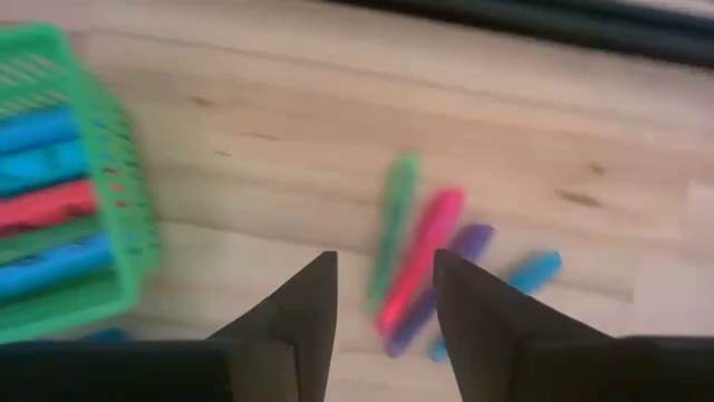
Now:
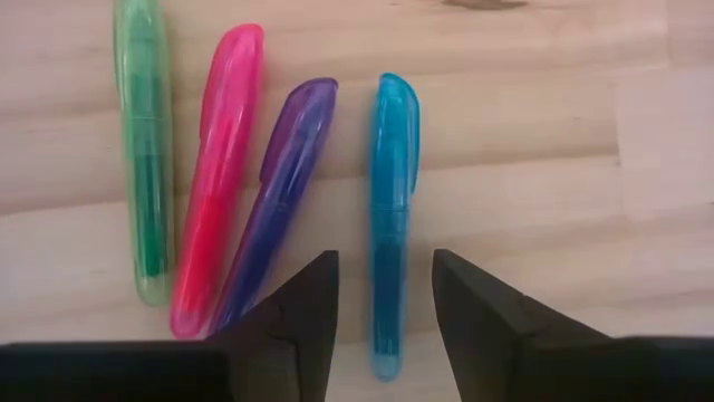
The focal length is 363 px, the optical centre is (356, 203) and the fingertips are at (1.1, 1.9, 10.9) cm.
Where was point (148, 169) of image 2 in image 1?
[388, 245]
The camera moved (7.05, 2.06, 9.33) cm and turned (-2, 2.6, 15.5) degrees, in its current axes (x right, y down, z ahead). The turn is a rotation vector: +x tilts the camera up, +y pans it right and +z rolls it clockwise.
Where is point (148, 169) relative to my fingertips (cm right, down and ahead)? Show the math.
Match in image 1: (388, 245)
Lens distortion: small
With the camera's turn undone = (388, 245) rotated by (2, -2.6, -15.5) degrees = (380, 224)
Parallax in x = 380 - 148 = 232 px
Pixels from centre = 380 - 356 = 24 px
Depth = (focal length * move right - pixels from centre * move ahead) / parallax = (363 * 7.05 - 24 * 9.33) / 232 = (2559.15 - 223.92) / 232 = 2335.23 / 232 = 10.1 cm
Right of the camera = (x - centre x) * depth / focal length = (148 - 356) * 10.1 / 363 = -5.8 cm
Down from the camera = (y - centre y) * depth / focal length = (169 - 203) * 10.1 / 363 = -0.9 cm
Offset = (right, down, depth) - fingertips = (-5.8, -0.9, 10.1) - (1.1, 1.9, 10.9) = (-6.9, -2.8, -0.8) cm
Between the fingers? no
